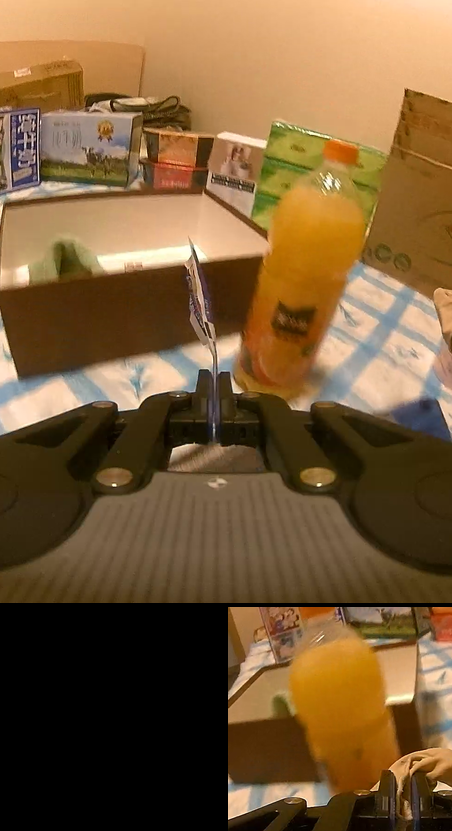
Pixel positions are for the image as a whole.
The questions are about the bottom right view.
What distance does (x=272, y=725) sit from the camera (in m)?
0.44

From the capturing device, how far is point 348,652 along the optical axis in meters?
0.26

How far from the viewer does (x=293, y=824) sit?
0.09m

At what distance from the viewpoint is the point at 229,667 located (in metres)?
3.07

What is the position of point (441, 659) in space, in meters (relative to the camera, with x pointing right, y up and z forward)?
(0.251, 0.148, 0.746)

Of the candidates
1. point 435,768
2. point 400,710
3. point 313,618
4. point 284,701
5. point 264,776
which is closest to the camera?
point 435,768

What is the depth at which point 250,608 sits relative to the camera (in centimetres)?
181.7

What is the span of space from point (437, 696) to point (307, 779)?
30.1 centimetres

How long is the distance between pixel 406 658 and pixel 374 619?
0.48m

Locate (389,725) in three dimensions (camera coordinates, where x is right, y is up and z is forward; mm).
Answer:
(46, -6, 294)

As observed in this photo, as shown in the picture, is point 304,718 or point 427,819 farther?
point 304,718

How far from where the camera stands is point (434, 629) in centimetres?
87.6

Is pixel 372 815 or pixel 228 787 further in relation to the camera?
pixel 228 787

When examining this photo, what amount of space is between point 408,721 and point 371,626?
29.08 inches

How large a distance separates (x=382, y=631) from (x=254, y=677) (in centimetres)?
53.8

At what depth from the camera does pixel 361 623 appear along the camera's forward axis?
1.07m

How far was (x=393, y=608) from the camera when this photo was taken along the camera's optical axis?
3.110 feet
